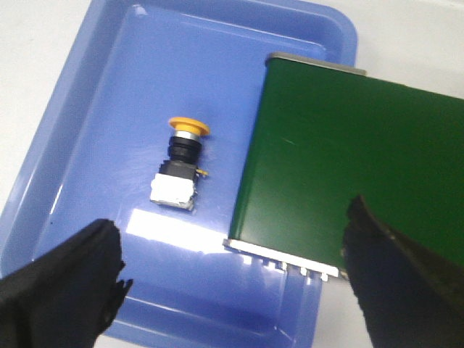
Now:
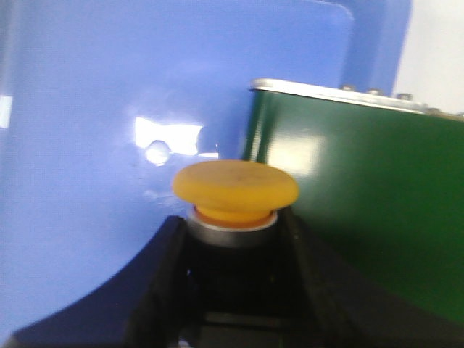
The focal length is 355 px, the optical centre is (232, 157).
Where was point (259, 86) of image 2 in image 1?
[270, 59]
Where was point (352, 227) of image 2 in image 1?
[323, 136]
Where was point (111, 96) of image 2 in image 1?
[171, 82]
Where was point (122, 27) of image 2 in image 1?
[184, 44]
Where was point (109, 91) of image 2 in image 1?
[170, 79]
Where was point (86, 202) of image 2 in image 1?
[143, 145]
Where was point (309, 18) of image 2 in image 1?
[301, 49]
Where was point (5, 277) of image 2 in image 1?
[73, 192]
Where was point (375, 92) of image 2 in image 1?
[338, 66]
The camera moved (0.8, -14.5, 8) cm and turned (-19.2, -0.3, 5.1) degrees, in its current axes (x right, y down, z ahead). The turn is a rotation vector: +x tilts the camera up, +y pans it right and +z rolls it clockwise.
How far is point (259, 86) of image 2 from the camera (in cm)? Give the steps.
Match in image 1: (270, 59)
Lens distortion: small
With the camera's turn undone = (270, 59) rotated by (19.2, 0.3, -5.1) degrees = (262, -92)
Shift in y = -92 - 86 = -178 px
Pixels from centre = -92 - 157 = -249 px
Depth = (focal length * move down - pixels from centre * move ahead) / shift = (355 * (-14.5) - (-249) * 8) / (-178) = (-5147.5 - (-1992)) / (-178) = -3155.5 / (-178) = 17.7 cm
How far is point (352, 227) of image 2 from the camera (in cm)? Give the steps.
Match in image 1: (323, 136)
Lens distortion: small
With the camera's turn undone = (323, 136) rotated by (19.2, 0.3, -5.1) degrees = (325, 0)
Shift in y = 0 - 227 = -227 px
Pixels from centre = 0 - 157 = -157 px
Depth = (focal length * move down - pixels from centre * move ahead) / shift = (355 * (-14.5) - (-157) * 8) / (-227) = (-5147.5 - (-1256)) / (-227) = -3891.5 / (-227) = 17.1 cm
